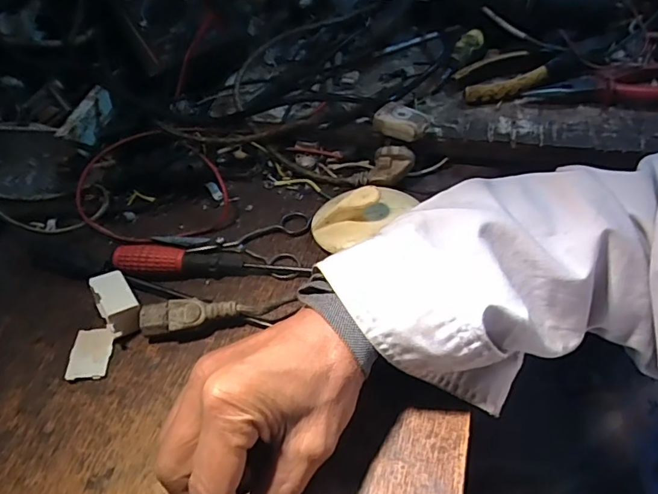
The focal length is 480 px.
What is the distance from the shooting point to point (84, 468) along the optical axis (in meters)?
0.290

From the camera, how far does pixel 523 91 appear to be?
0.453m

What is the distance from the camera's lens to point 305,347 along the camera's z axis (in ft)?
0.825

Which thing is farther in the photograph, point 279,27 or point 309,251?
point 279,27

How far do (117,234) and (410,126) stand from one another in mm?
268

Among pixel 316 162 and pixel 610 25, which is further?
pixel 610 25

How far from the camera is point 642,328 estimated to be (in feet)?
1.079

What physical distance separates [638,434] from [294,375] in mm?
1037

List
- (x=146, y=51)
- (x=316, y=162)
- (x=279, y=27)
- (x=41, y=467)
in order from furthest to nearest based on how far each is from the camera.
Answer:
(x=279, y=27) → (x=146, y=51) → (x=316, y=162) → (x=41, y=467)

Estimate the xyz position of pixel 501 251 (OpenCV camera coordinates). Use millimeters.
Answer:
(106, 3, 296)

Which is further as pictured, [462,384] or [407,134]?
[407,134]

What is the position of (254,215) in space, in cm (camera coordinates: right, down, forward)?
(-6.5, -2.7, 42.5)

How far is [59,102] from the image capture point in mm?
476

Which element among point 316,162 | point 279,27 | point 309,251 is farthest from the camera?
point 279,27

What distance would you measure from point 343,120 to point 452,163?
0.361ft

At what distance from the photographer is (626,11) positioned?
52.4 cm

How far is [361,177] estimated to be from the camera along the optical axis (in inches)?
17.01

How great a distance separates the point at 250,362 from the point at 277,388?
0.018m

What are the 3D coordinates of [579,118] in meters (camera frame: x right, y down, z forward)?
(0.225, -0.116, 0.435)

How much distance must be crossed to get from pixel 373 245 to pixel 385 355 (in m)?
0.068

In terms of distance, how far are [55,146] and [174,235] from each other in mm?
171

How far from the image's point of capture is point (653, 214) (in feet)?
1.033

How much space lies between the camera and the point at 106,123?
49.2cm
